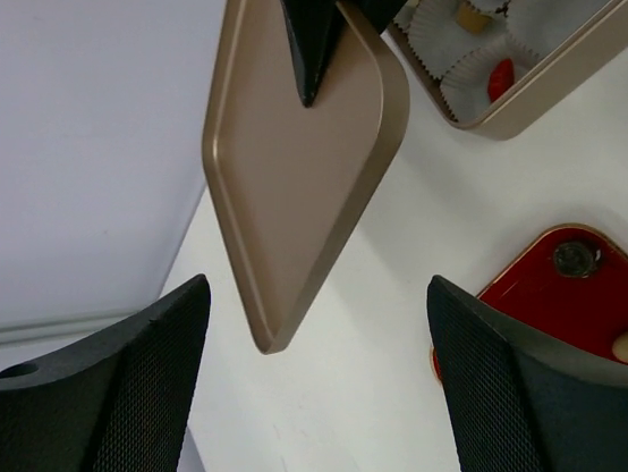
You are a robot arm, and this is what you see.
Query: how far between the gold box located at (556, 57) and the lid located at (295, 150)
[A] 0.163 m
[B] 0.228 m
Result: A
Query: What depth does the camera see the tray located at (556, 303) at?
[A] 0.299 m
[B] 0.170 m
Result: A
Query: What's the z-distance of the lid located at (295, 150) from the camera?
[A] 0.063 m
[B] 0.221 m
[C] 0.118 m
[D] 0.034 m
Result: B
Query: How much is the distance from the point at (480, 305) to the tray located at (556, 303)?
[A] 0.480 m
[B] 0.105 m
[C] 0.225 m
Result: C
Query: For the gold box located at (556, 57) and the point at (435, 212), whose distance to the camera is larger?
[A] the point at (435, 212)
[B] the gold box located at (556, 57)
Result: A
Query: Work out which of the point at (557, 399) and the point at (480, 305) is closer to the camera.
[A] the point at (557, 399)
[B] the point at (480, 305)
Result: A
